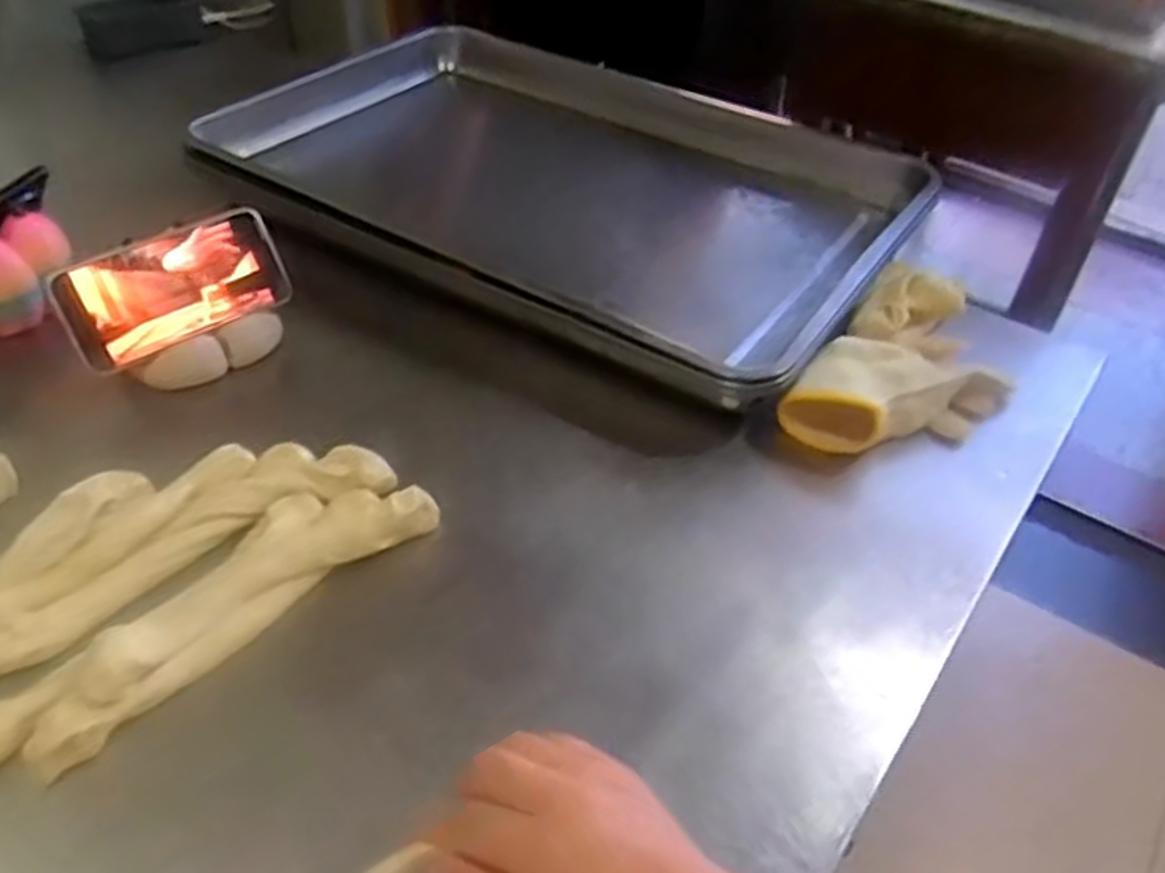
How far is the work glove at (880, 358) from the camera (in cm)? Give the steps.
Opposite edges: (955, 282), (820, 451)
True size across the line of sight ≈ 15.5 cm
Size in pixels = √((955 − 820)² + (451 − 282)²) = 216 px
Focal length ≈ 970 px
Distance = focal length × true size / size in pixels = 970 × 15.5 / 216 = 69.6 cm
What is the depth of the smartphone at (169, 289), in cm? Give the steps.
Opposite edges: (66, 329), (275, 244)
True size across the line of sight ≈ 15.8 cm
Size in pixels = √((275 − 66)² + (329 − 244)²) = 226 px
Distance = focal length × true size / size in pixels = 970 × 15.8 / 226 = 67.8 cm
